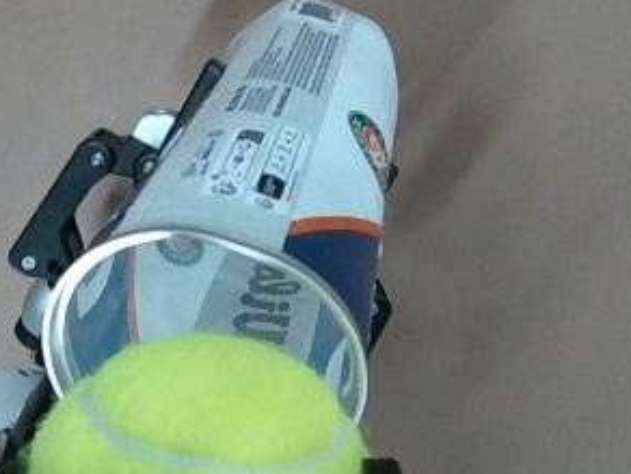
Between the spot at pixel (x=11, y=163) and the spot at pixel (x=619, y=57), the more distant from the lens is the spot at pixel (x=11, y=163).
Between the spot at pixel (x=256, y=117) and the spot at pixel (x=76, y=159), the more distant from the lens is the spot at pixel (x=76, y=159).
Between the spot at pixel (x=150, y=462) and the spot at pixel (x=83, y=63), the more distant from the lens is the spot at pixel (x=83, y=63).
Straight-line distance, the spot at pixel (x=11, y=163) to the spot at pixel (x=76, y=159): 0.165 m.
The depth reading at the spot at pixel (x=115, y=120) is 0.413 m.
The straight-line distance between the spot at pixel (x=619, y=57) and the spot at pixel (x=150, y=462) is 0.312 m.
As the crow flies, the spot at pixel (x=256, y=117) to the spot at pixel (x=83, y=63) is 0.219 m.
